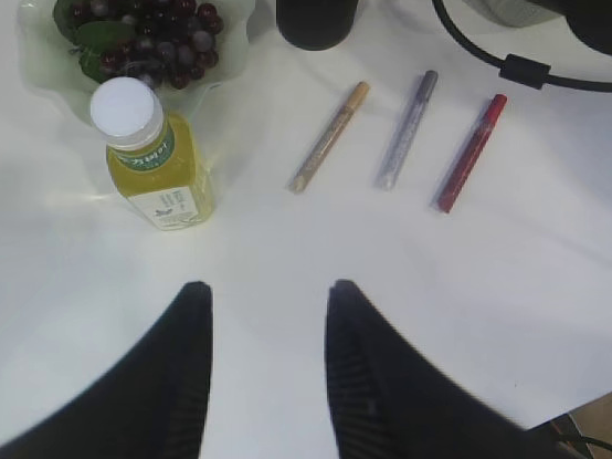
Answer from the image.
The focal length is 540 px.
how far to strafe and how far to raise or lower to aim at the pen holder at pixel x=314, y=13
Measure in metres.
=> Right by 0.045 m; up by 0.033 m
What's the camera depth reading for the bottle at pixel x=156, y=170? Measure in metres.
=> 0.361 m
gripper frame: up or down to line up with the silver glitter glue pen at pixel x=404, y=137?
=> Down
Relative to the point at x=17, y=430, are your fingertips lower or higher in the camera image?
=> Higher
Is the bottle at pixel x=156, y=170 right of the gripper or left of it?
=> Left
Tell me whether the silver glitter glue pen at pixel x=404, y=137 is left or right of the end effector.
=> Right
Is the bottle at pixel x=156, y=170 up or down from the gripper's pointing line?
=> Down
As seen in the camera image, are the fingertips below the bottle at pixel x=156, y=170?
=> Yes
